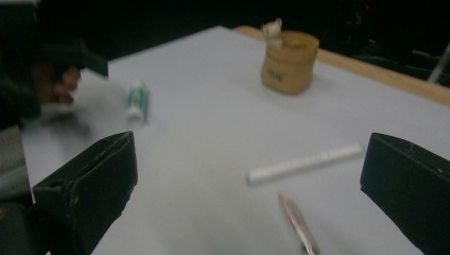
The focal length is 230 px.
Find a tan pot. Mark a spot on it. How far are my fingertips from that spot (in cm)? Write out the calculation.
Where the fingertips would meet: at (242, 140), depth ≈ 11.2 cm
Tan pot: at (287, 71), depth ≈ 35.0 cm
Forward = object depth - fingertip depth = 35.0 - 11.2 = 23.8 cm
Right of the fingertips ≈ 8.6 cm
Down from the fingertips ≈ -9.1 cm
Straight-line distance = √(forward² + right² + down²) = √(23.8² + 8.6² + (-9.1)²) = 26.9 cm
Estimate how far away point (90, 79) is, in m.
0.456
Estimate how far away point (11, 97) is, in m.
0.217
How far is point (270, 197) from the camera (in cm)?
23.9
